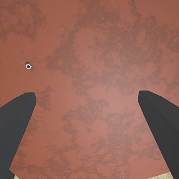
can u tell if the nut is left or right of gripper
left
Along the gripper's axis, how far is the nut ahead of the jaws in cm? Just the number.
17.0
